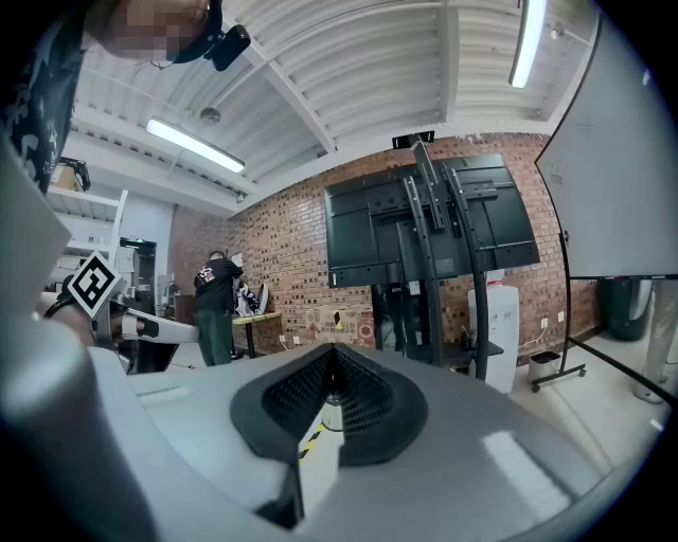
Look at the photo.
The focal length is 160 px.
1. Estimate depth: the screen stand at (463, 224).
about 1.8 feet
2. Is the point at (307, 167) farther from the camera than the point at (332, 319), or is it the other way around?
the point at (307, 167)
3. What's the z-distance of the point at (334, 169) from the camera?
about 5.5 feet
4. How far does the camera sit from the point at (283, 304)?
about 6.1 feet
